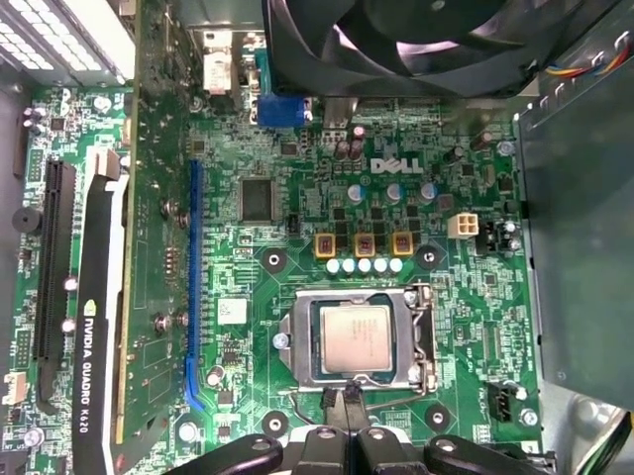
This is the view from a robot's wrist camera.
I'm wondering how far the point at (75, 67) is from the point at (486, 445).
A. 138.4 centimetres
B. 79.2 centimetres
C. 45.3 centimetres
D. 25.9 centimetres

D

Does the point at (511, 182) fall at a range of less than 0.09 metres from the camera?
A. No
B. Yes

A

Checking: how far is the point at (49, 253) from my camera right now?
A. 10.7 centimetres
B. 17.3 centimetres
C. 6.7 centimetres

B

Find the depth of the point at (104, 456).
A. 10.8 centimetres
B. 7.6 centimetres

A

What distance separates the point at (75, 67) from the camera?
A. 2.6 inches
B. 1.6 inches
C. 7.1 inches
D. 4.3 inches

C

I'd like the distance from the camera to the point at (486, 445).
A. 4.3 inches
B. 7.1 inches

B

